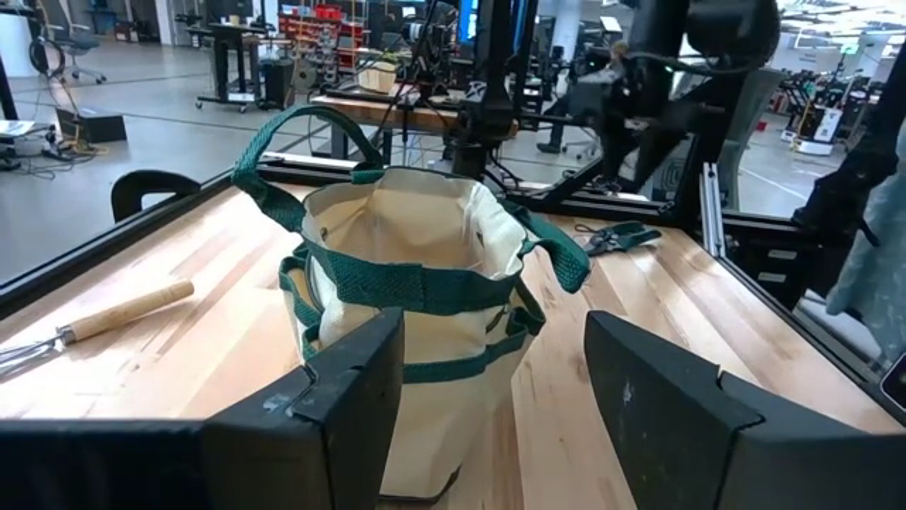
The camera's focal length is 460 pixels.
The bag at (416, 242) and the green loop handle at (278, 204) differ in distance from the gripper's fingertips, and the farther object is the bag.
Vertical direction in the photo, the bag at (416, 242) to the wooden handle at (108, 319): down.
With respect to the fingertips, the wooden handle at (108, 319) shows up on the left side of the frame.
the depth move for the green loop handle at (278, 204) to reach the wooden handle at (108, 319), relative to the camera, is farther
